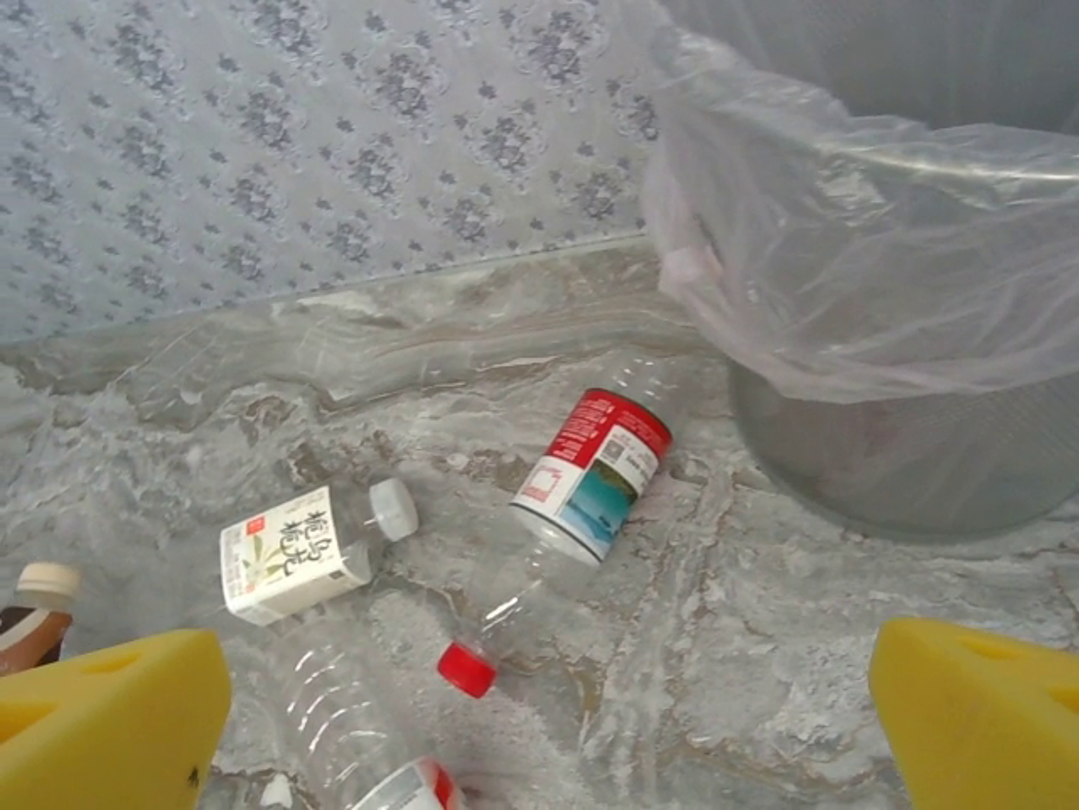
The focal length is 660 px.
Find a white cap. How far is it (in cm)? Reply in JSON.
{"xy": [391, 502], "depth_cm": 43.2}
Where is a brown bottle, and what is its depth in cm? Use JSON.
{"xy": [36, 623], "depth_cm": 39.2}
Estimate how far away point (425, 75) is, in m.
0.464
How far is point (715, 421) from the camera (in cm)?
44.6
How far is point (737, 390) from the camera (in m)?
0.428
